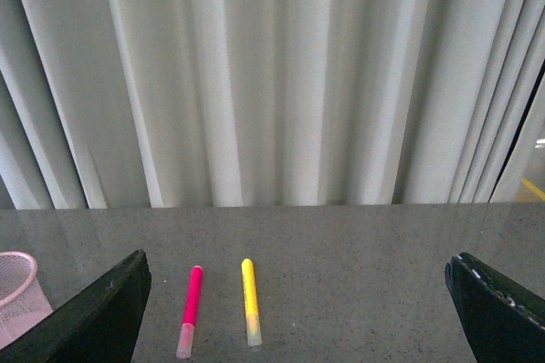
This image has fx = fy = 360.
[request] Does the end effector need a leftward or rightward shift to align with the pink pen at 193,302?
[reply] Measured against the claw, the pink pen at 193,302 lies left.
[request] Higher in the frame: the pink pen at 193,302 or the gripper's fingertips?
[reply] In the frame, the gripper's fingertips appear higher than the pink pen at 193,302.
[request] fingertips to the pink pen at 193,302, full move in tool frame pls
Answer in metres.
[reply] In the tool frame, the offset from the fingertips to the pink pen at 193,302 is 0.097 metres left, 0.288 metres down and 0.240 metres forward.
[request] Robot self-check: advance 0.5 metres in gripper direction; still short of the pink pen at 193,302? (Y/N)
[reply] N
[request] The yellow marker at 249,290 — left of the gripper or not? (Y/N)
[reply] Y
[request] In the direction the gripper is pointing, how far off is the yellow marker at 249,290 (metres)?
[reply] The yellow marker at 249,290 lies ahead of the gripper tips, along the gripper axis, by 0.261 metres.
